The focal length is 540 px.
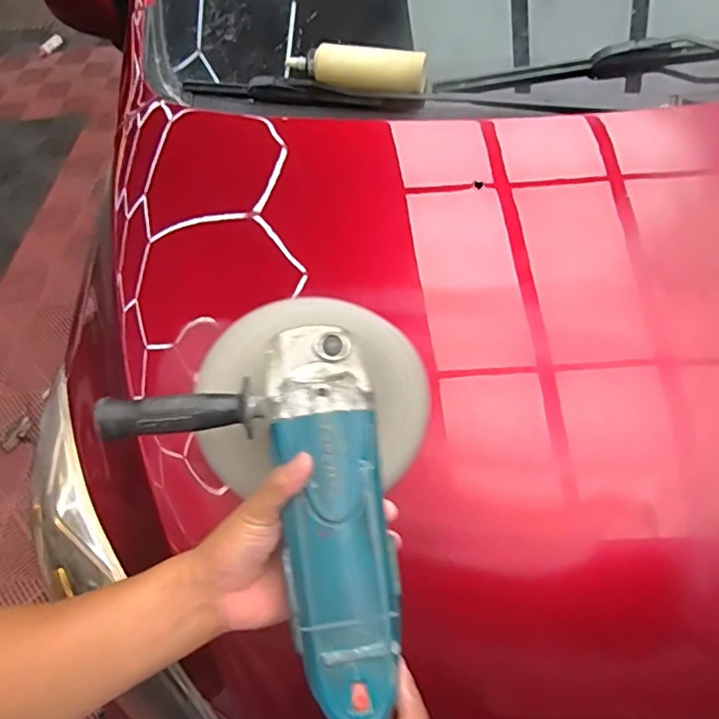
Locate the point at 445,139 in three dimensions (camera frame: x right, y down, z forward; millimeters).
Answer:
(333, -846, 2071)

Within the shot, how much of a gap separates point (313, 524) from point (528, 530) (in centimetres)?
23.0

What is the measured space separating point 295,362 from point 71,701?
27.4 centimetres

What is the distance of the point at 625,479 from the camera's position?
1.616 ft

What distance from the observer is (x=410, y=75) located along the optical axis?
0.731 metres

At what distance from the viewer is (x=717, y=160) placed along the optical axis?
643 millimetres

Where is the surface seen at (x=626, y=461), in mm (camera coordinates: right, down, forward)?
(248, 95, 499)

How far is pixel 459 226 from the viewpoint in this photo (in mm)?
2100

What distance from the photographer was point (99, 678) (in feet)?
1.168

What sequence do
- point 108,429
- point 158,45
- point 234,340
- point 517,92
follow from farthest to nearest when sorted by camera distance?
1. point 158,45
2. point 517,92
3. point 234,340
4. point 108,429

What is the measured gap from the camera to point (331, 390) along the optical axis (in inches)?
16.40

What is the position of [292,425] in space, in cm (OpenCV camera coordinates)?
(-5.0, 5.0, 40.3)

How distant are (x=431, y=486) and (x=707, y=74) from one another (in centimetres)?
72.4

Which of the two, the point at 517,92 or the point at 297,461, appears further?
the point at 517,92

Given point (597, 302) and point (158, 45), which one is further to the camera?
point (158, 45)

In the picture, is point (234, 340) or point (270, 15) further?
point (270, 15)

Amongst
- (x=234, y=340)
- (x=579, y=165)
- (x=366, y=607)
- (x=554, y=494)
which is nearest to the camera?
(x=366, y=607)

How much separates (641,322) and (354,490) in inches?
14.85

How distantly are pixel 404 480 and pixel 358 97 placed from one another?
0.538 meters

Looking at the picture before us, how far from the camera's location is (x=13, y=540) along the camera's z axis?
5.267 feet

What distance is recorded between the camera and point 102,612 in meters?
0.370

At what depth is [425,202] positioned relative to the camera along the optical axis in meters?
2.134

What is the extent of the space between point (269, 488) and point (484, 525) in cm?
23.1
